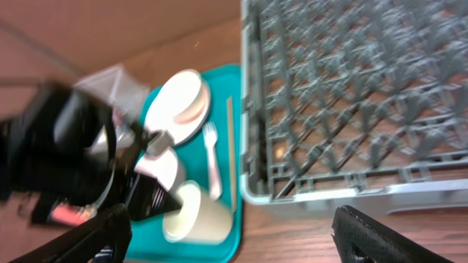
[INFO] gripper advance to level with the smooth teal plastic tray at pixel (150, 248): 24 centimeters
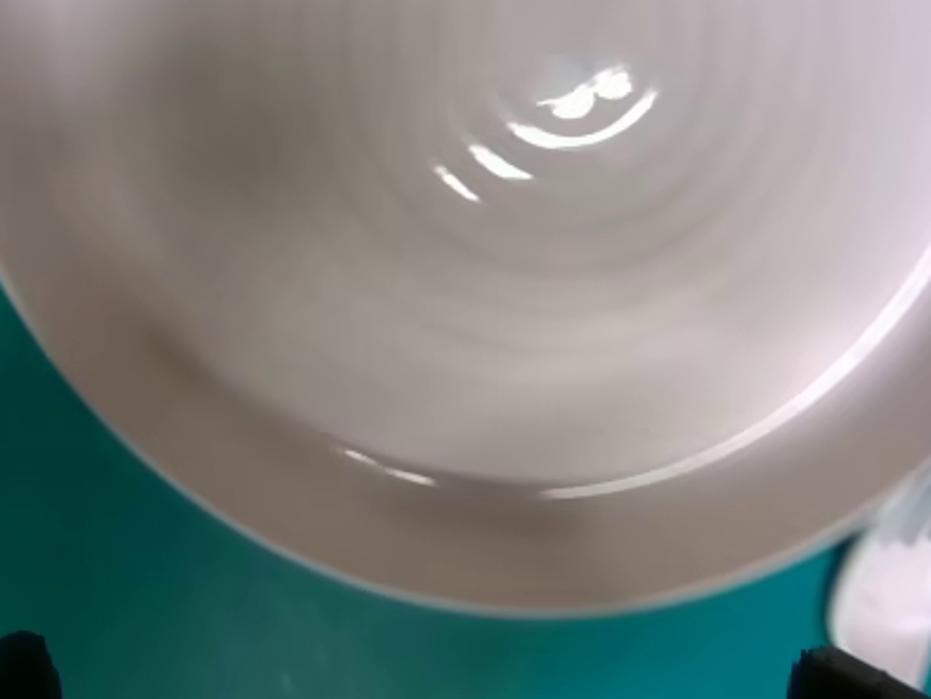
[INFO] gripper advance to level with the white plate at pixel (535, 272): 6 centimeters
